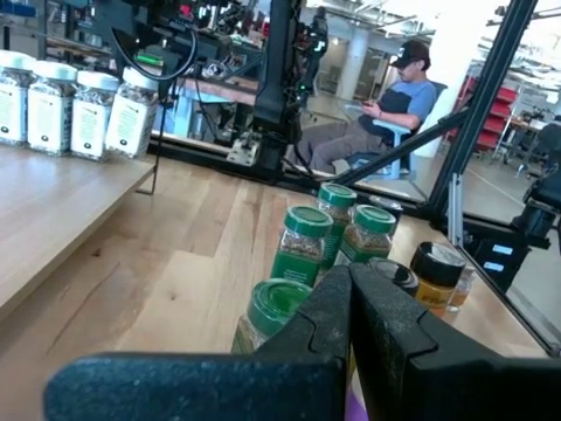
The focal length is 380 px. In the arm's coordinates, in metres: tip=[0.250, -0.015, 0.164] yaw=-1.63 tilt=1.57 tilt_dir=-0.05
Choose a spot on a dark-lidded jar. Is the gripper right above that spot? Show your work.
Dark-lidded jar: pixel (309, 222)
Where the gripper would land: below the picture
Gap right in the picture ≈ 0.006 m
Gap up in the picture ≈ 0.225 m
Picture right, in the arm's axes = (cos(yaw), sin(yaw)) = (cos(-1.63), sin(-1.63)) = (-0.059, -0.998)
Picture up, in the arm's axes = (-sin(yaw), cos(yaw)) = (0.998, -0.059)
Move = gap right × picture right + gap up × picture up = 0.006 × (-0.059, -0.998) + 0.225 × (0.998, -0.059) = (0.224, -0.019) m
Target = tip + move = (0.250, -0.015) + (0.224, -0.019) = (0.474, -0.034) m
Distance to move = √(0.224² + (-0.019)²) = 0.225 m
Lined up (within 0.02 m)? 0.225 ≥ 0.02, so no
